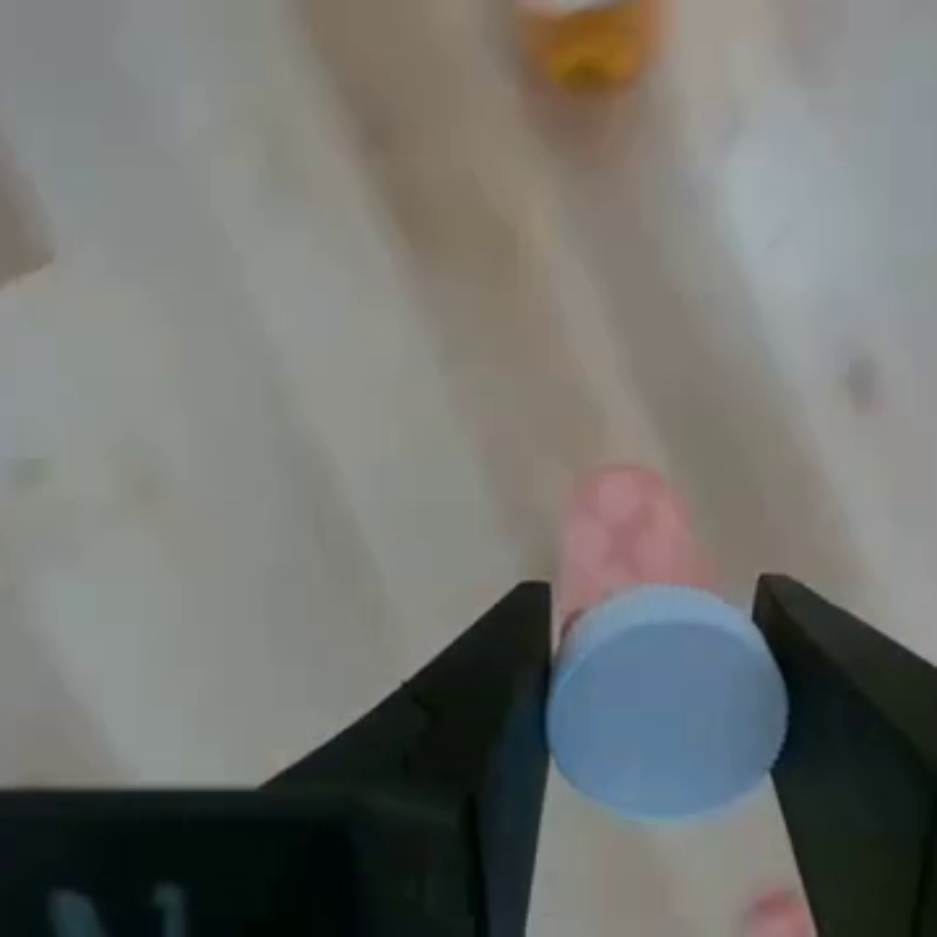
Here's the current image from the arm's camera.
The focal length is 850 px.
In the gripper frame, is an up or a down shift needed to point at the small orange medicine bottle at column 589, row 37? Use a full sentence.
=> For pointing at the small orange medicine bottle at column 589, row 37, the required vertical shift in the end effector's frame is up.
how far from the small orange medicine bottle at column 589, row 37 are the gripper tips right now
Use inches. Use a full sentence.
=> The gap from the gripper tips to the small orange medicine bottle at column 589, row 37 is around 6.6 in.
